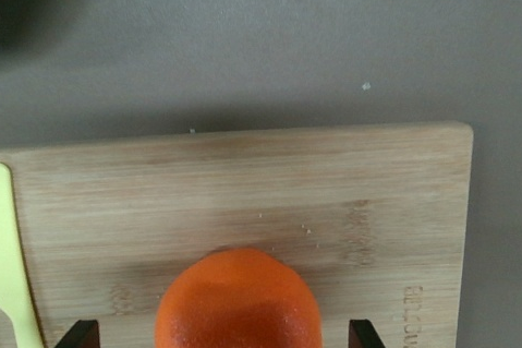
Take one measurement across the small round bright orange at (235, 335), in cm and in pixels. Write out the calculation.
True size: about 7.2 cm
Edge pixels: (155, 335), (322, 335)
Size in the image = 322 - 155 = 167 px
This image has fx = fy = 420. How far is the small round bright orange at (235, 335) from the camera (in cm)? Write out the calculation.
Depth = focal length * true size / size in the image = 420 * 7.2 / 167 = 18.1 cm
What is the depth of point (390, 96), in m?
0.210
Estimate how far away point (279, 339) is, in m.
0.168
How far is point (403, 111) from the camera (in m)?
0.213
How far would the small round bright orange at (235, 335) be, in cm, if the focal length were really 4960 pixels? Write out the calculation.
Depth = focal length * true size / size in the image = 4960 * 7.2 / 167 = 213.8 cm
